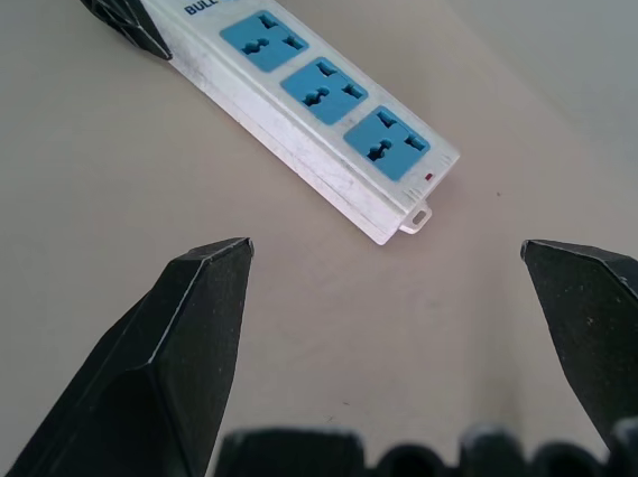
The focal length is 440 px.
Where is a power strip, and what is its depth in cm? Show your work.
Position in the image: (310, 105)
Edges: (256, 138), (333, 49)
Size in pixels = sqrt((333 - 256)**2 + (138 - 49)**2) = 118 px
Actual size ~ 6.2 cm
Distance from the camera = focal length * actual size / size in pixels = 440 * 6.2 / 118 = 23.1 cm
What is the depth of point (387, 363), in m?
0.204
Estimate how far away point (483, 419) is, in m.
0.203
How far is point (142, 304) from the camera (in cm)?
6.7
